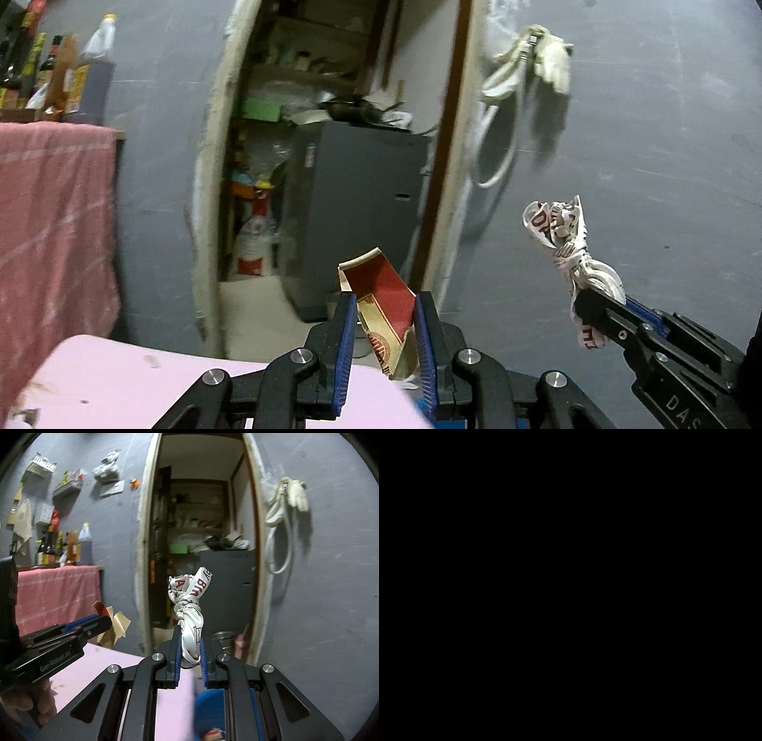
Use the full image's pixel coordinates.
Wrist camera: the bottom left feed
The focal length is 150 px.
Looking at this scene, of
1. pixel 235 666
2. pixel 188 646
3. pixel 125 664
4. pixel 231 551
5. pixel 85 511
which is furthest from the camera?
pixel 231 551

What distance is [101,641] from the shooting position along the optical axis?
0.527ft

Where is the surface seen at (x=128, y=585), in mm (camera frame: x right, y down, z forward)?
(-333, -32, 769)

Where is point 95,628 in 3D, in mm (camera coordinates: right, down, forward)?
(-103, 41, 135)

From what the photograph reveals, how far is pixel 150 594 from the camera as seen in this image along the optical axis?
2.940ft

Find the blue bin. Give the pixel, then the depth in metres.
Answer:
[208, 710], 0.319 metres

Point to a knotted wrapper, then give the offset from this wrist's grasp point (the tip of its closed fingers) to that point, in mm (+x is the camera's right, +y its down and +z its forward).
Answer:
(189,608), offset (0, -21, 1)

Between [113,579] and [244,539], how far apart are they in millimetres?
1353

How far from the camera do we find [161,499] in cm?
144.5

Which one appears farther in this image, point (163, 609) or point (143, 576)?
point (163, 609)

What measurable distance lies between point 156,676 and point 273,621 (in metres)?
0.923

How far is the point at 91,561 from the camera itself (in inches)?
24.78

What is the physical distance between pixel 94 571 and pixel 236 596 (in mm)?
1037

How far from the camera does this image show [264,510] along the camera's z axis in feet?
2.258

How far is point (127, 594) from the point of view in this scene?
30.63 inches

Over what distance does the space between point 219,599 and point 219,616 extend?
0.150 metres

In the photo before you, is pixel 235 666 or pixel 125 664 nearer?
pixel 235 666

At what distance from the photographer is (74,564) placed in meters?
0.613

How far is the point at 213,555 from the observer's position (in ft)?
3.619
